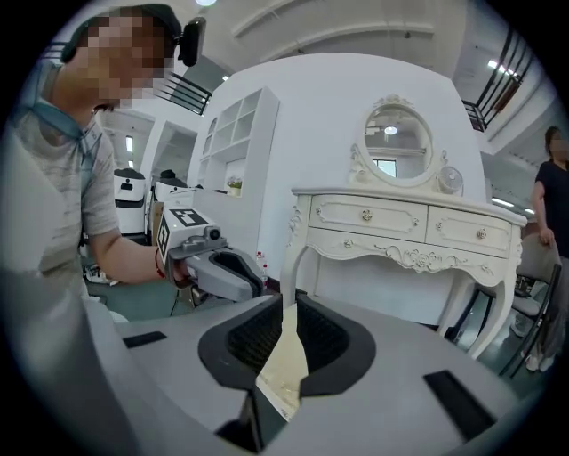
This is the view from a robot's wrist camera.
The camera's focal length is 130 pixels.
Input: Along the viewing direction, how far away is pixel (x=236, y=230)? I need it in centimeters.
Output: Around 100.5 centimeters
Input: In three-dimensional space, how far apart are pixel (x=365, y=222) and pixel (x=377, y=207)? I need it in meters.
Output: Around 0.059 meters
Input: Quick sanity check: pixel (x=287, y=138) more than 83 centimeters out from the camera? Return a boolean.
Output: True
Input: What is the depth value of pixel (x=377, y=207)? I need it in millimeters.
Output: Around 377 millimeters
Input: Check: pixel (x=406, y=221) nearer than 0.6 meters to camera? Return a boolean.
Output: True
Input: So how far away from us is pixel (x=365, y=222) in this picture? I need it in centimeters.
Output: Around 39.3 centimeters
